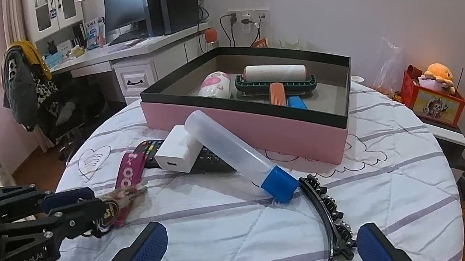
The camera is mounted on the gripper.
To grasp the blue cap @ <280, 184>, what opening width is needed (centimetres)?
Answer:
2.7
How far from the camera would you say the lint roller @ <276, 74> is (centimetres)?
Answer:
34.6
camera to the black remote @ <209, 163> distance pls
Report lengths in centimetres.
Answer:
23.4
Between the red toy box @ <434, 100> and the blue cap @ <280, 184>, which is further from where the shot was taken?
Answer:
red toy box
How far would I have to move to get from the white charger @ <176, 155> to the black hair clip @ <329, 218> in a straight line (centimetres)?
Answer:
15.2
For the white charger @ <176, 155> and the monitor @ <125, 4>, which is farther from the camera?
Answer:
monitor
